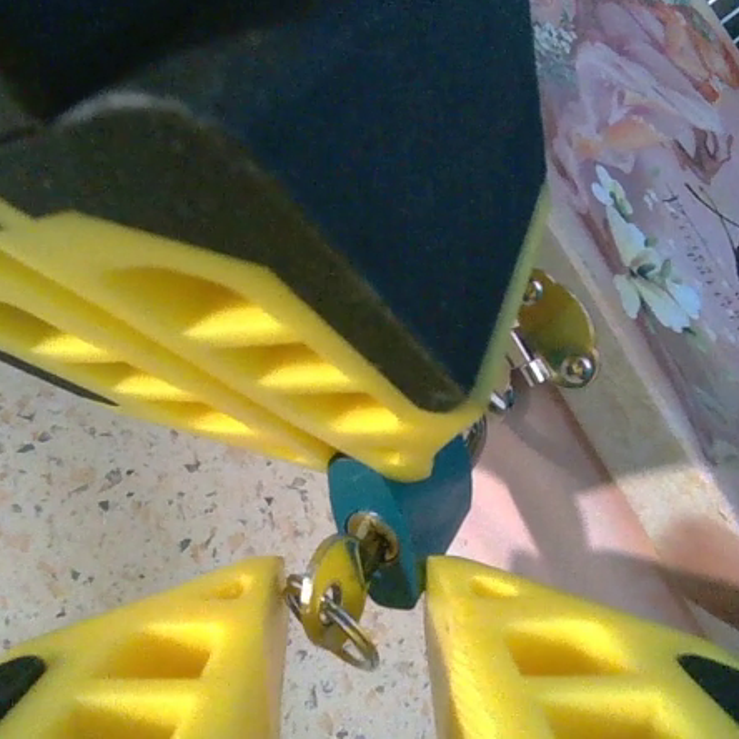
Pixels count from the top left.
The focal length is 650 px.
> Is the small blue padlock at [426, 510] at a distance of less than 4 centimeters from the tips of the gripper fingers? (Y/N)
Y
